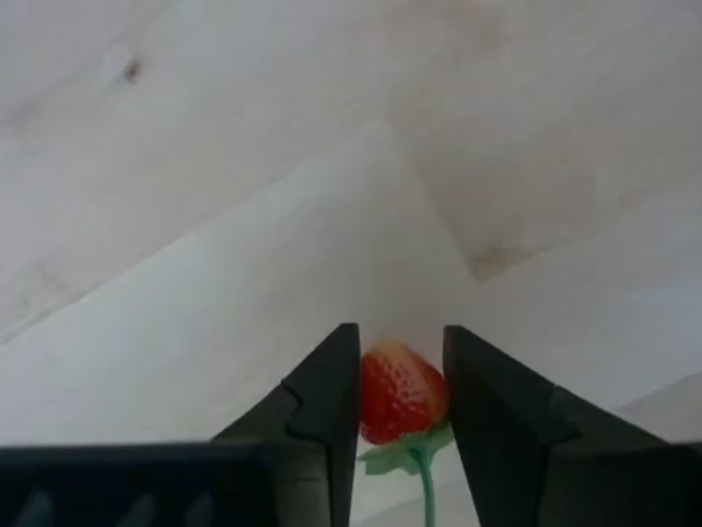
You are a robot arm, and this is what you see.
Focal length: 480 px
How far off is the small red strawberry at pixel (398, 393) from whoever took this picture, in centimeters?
9.6
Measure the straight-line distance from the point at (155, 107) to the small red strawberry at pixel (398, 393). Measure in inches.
3.5
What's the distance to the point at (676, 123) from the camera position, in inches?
4.2
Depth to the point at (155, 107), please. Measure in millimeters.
117
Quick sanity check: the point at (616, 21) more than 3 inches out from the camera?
Yep.
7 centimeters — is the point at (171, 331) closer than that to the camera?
Nope.
